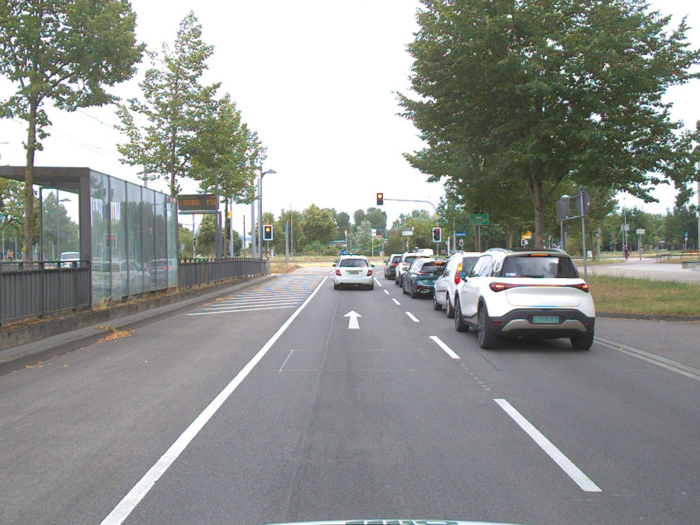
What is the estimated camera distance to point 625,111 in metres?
22.6

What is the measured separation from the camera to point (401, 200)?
50.5 m

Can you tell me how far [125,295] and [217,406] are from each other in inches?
394

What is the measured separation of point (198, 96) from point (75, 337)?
12.0 m

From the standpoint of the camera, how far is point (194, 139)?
21.9 m

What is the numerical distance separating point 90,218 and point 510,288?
8.33m

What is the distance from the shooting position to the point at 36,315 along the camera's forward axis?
1163 centimetres

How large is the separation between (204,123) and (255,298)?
230 inches

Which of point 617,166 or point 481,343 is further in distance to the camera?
point 617,166

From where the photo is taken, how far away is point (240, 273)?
33.5m

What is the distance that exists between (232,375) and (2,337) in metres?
3.66

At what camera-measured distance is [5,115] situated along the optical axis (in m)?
13.4

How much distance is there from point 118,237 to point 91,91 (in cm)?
307

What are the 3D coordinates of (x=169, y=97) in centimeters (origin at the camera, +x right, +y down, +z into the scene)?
(-550, -479, 2160)

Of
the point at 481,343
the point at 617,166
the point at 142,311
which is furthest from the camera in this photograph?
the point at 617,166

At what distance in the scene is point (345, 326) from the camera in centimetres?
1504

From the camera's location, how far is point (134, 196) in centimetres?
1694

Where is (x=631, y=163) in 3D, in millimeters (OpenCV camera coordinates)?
(8822, -2950, 21982)

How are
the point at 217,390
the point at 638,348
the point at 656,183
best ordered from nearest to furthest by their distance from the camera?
the point at 217,390 → the point at 638,348 → the point at 656,183

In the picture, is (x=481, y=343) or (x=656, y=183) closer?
(x=481, y=343)

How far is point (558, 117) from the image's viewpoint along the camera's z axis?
20.8m

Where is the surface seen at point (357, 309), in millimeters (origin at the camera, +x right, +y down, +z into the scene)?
(210, 1258, 19924)

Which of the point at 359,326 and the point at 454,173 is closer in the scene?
the point at 359,326
